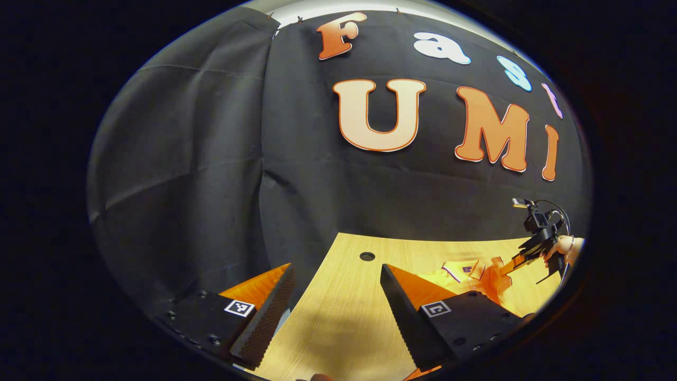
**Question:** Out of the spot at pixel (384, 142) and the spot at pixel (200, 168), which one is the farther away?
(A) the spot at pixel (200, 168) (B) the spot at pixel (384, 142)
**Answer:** (B) the spot at pixel (384, 142)

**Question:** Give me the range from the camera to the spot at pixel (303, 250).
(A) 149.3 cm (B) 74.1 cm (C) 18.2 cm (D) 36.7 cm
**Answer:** (B) 74.1 cm

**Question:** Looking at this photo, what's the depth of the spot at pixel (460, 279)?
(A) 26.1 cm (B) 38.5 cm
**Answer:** (B) 38.5 cm

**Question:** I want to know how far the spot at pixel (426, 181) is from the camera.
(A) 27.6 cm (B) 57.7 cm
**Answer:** (B) 57.7 cm

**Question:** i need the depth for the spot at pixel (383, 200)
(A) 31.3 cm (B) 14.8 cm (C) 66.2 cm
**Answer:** (C) 66.2 cm

